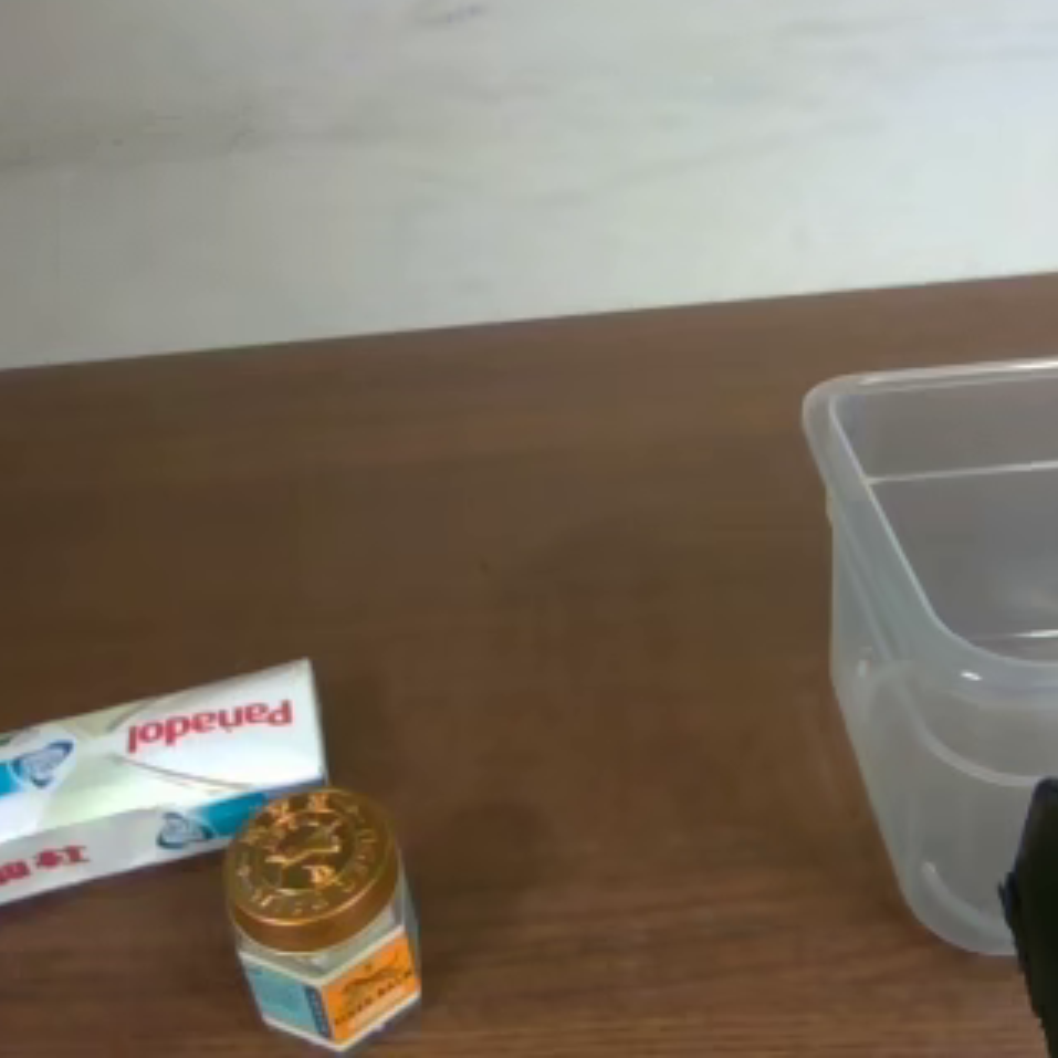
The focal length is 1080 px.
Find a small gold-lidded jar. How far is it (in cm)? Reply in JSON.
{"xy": [320, 903], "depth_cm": 23.4}
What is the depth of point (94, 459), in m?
0.537
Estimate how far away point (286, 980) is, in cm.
24.1
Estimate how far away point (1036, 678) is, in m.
0.204
